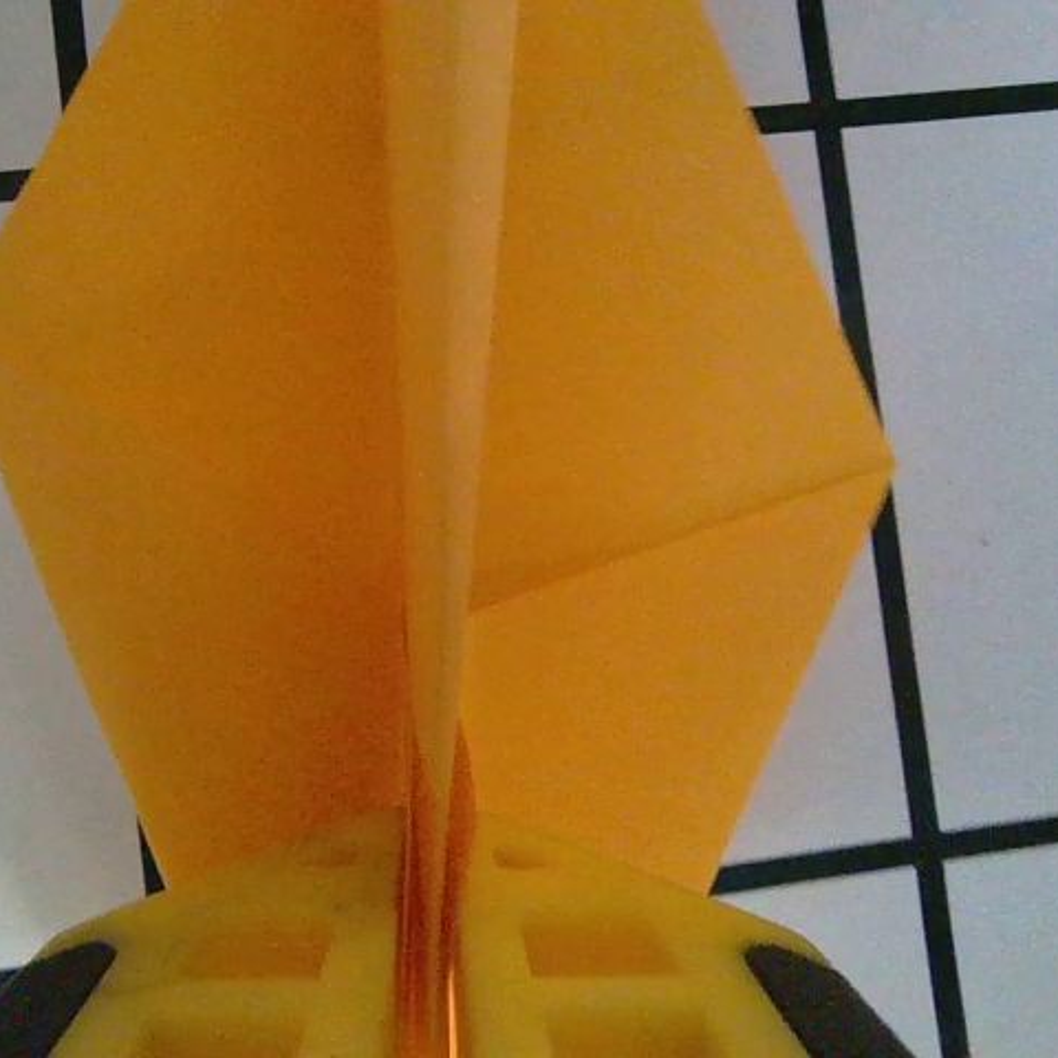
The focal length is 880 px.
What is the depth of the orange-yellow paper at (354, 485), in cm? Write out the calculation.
Actual span ≈ 10.3 cm
Edges: (56, 609), (821, 291)
Span in pixels = √((821 − 56)² + (609 − 291)²) = 828 px
Depth = focal length × actual span / span in pixels = 880 × 10.3 / 828 = 10.9 cm
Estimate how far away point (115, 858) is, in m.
0.109
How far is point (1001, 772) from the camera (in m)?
0.116
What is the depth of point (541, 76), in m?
0.106
